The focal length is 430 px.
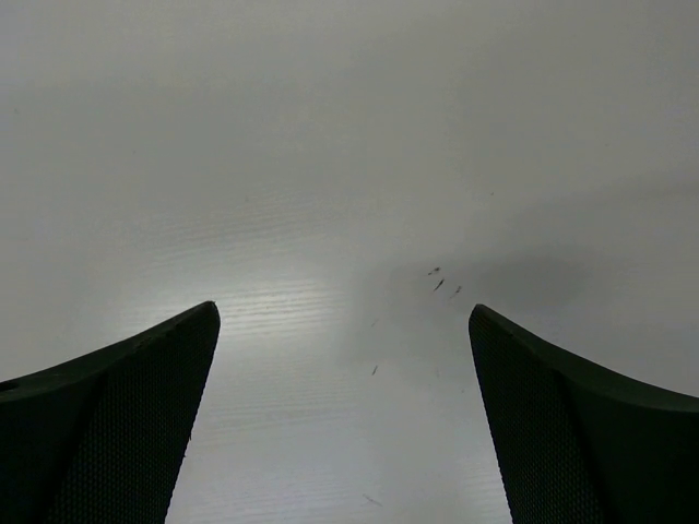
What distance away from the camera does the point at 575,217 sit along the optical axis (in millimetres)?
318

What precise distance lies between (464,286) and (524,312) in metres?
0.048

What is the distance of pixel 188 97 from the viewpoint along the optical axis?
0.345 m

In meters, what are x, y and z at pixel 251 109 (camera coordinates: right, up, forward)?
(-0.086, 0.119, 0.341)

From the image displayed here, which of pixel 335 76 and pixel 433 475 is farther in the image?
pixel 335 76

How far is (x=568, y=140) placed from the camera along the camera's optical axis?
0.321 metres

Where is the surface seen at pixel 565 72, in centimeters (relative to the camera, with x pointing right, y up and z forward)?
(15.7, 14.2, 32.4)

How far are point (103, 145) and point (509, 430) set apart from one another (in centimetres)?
37.1

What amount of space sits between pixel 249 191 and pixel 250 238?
0.037m

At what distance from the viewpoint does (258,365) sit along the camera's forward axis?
1.084 feet

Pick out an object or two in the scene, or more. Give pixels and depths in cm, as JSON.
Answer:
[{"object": "table", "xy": [350, 131], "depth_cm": 33.4}]

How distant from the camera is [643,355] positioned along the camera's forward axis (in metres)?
0.309

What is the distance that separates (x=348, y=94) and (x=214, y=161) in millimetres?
119

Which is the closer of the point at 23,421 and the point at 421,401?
the point at 23,421

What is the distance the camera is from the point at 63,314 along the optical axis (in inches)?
13.54

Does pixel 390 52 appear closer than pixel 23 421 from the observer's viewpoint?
No

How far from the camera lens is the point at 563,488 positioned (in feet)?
0.267

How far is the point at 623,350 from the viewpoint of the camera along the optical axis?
311 millimetres
